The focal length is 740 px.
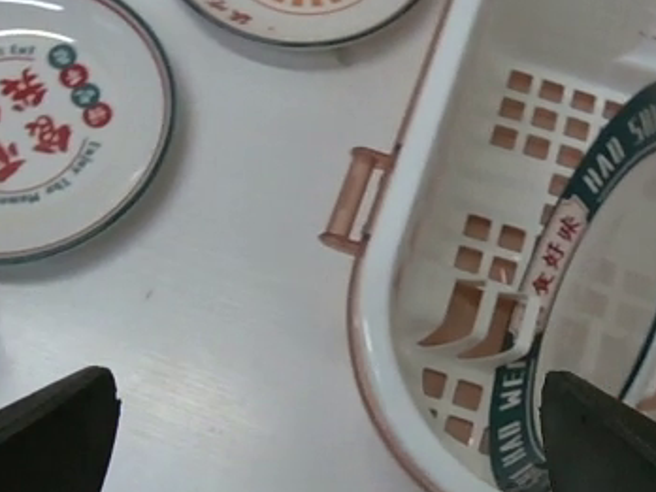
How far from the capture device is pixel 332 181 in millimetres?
473

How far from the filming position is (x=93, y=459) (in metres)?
0.137

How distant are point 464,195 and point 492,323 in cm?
10.0

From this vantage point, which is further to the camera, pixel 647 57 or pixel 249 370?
pixel 647 57

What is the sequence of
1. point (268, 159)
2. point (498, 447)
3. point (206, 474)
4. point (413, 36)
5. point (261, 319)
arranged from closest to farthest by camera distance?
1. point (498, 447)
2. point (206, 474)
3. point (261, 319)
4. point (268, 159)
5. point (413, 36)

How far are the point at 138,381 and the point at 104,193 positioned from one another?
0.119 metres

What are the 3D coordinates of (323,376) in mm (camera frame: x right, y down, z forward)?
(-3, 77, 431)

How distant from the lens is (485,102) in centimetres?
48.2

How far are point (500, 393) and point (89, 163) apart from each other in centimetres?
28.5

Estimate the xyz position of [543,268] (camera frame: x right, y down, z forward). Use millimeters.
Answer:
(125, 13, 424)

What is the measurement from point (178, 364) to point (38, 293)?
0.094 meters

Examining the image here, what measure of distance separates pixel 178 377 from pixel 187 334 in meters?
0.026

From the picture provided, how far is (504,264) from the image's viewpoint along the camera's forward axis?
17.73 inches

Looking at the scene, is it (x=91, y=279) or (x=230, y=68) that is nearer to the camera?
(x=91, y=279)

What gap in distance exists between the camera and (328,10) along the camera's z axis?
1.670 ft

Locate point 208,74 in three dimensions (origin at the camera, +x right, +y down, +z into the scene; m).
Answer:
(-0.078, -0.112, 0.495)

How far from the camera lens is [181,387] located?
0.427 metres

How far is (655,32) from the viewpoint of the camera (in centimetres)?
50.5

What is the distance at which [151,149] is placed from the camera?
1.548 feet

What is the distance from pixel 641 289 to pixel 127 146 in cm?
31.9

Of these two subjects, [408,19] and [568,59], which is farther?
[408,19]

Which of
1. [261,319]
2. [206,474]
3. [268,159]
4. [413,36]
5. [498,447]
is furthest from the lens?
[413,36]

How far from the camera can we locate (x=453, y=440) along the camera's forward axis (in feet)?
1.355
